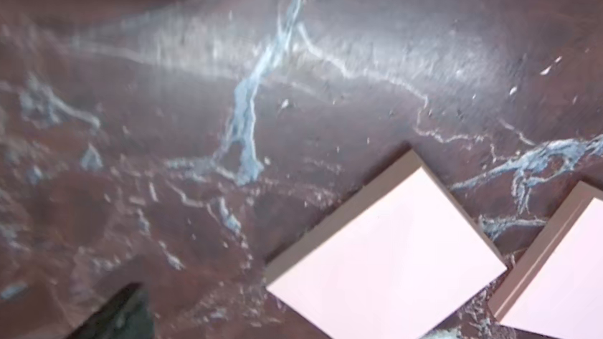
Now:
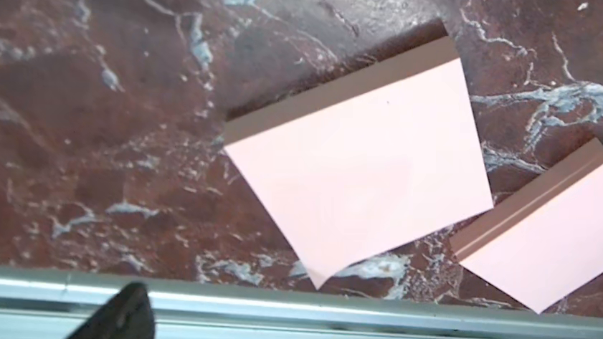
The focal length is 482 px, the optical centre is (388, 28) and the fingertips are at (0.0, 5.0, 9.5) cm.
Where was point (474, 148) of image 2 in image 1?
[464, 227]
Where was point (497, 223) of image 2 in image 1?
[521, 279]
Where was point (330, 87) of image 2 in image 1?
[334, 216]
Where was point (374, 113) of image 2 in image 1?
[371, 227]
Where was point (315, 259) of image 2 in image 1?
out of view
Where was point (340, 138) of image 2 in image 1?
[354, 254]
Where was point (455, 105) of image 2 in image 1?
[433, 201]
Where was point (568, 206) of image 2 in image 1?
[577, 245]
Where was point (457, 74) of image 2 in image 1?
[425, 177]
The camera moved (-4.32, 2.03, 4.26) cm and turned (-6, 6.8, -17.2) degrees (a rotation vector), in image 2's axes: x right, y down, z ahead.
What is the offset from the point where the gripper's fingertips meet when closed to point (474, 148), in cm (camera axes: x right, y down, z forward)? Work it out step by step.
In image 1: (464, 227)
Lens distortion: small
With the camera's turn undone = (464, 227) rotated by (6, -6.8, 17.2) degrees = (353, 175)
Shift in x = 353 - 474 = -121 px
Pixels from centre = 353 - 388 = -35 px
Depth = (focal length · move right - pixels from centre · move ahead) / shift = (482 · (-4.32) - (-35) · 4.26) / (-121) = (-2082.24 - (-149.1)) / (-121) = -1933.14 / (-121) = 16.0 cm
Right of the camera ≈ 2.8 cm
Down from the camera ≈ 3.7 cm
From the fingertips = (right, down, depth) - fingertips = (2.8, 3.7, 16.0) - (0.0, 5.0, 9.5) = (2.8, -1.3, 6.5) cm
Would closing now pinch that exact spot? no
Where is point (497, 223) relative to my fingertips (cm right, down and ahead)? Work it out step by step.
In image 1: (521, 279)
Lens distortion: small
With the camera's turn undone = (521, 279) rotated by (6, -6.8, 17.2) degrees = (390, 233)
Shift in x = 390 - 497 = -107 px
Pixels from centre = 390 - 388 = 2 px
Depth = (focal length · move right - pixels from centre · move ahead) / shift = (482 · (-4.32) - 2 · 4.26) / (-107) = (-2082.24 - 8.52) / (-107) = -2090.76 / (-107) = 19.5 cm
Right of the camera ≈ 4.4 cm
Down from the camera ≈ 7.4 cm
From the fingertips = (right, down, depth) - fingertips = (4.4, 7.4, 19.5) - (0.0, 5.0, 9.5) = (4.4, 2.4, 10.0) cm
Would closing now pinch that exact spot? no
